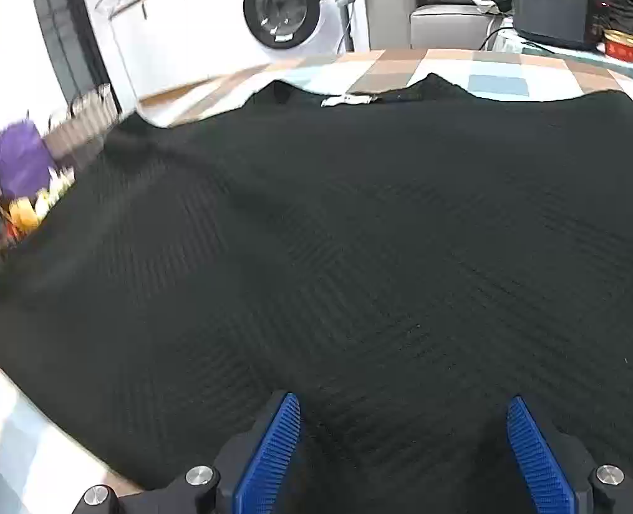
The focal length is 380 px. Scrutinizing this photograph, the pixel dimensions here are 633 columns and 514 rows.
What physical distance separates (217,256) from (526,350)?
18.5cm

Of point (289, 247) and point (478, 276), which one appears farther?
point (289, 247)

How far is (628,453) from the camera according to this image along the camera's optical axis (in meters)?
0.087

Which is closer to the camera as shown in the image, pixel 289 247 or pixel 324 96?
pixel 289 247

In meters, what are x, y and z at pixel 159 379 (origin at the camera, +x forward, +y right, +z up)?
(0.181, -0.085, -0.060)

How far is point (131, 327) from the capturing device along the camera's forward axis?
21.5 centimetres

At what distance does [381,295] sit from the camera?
180mm

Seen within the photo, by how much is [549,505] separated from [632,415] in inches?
2.93

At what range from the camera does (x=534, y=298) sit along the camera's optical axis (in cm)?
15.3

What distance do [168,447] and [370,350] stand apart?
10.5 cm

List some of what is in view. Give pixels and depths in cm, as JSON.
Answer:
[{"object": "small white label", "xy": [347, 99], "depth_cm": 40.7}, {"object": "white front-loading washer", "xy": [287, 9], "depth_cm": 211.1}, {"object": "black garment", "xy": [386, 274], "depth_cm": 18.9}]

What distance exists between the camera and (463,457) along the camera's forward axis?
0.115 meters

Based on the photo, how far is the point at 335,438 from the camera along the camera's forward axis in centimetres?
13.6

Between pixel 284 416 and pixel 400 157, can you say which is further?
pixel 400 157

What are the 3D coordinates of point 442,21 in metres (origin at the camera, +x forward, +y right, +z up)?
(1.578, 0.547, 1.206)

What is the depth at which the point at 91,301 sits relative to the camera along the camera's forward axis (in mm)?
249

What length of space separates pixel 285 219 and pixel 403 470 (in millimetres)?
167

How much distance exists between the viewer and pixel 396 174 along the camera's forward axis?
256 millimetres
